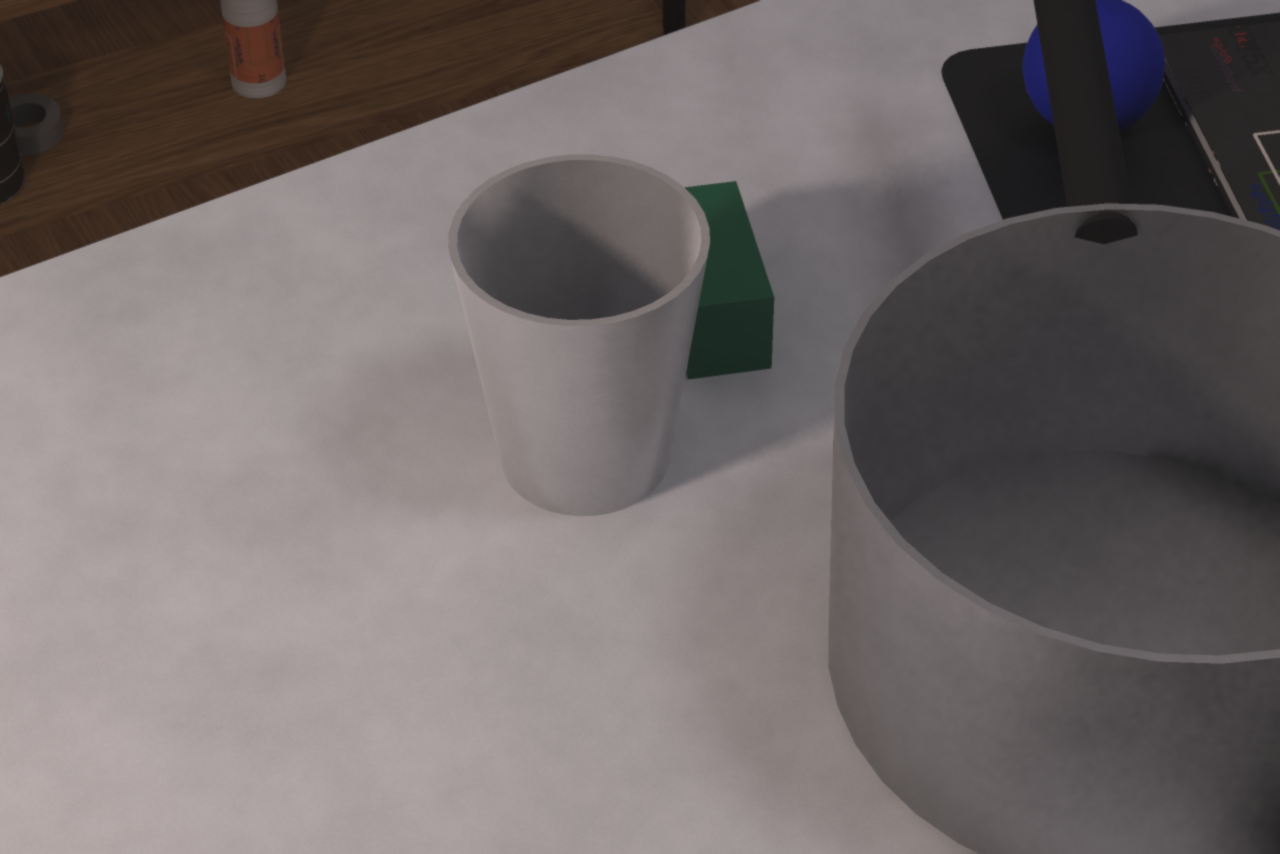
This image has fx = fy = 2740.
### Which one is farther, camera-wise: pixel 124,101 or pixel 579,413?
pixel 124,101

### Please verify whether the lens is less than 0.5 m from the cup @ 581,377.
no

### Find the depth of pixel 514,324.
around 0.90 m

